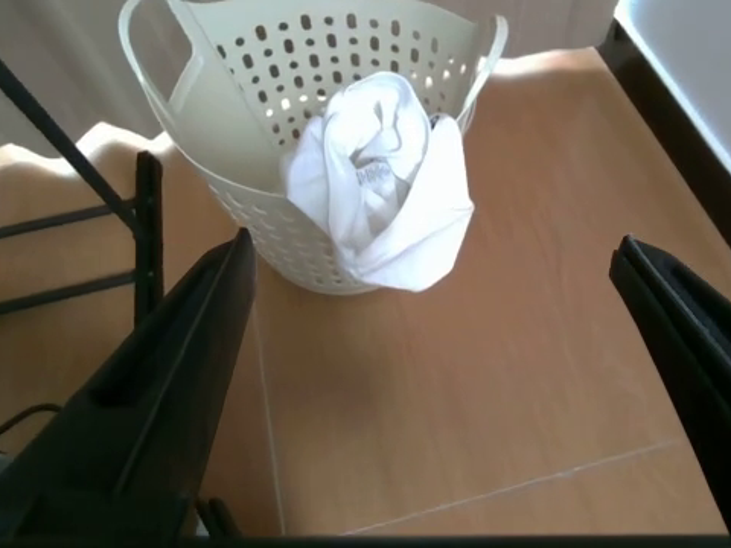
camera to the spot at (302, 426) distance pls
(A) 16.1 inches
(B) 51.8 inches
(C) 9.0 inches
(D) 28.9 inches
Answer:
D
Assess if the spot at (351, 360) is at a larger distance from the camera than the spot at (128, 136).
(A) No
(B) Yes
Answer:
A
How far is the spot at (19, 224) from where the picture was taken?
(A) 21.0 inches
(B) 38.1 inches
Answer:
B
Which is the closer of the two, the spot at (428, 297) or the spot at (495, 463)?
(A) the spot at (428, 297)
(B) the spot at (495, 463)
Answer:
B
Find the distance between the spot at (268, 157) and the camera.
(A) 35.1 inches
(B) 18.5 inches
Answer:
A
Find the real distance, not the image one, between the spot at (268, 157) and the spot at (495, 463).
(A) 24.4 inches
(B) 46.2 inches
(C) 12.9 inches
(D) 6.8 inches
Answer:
A
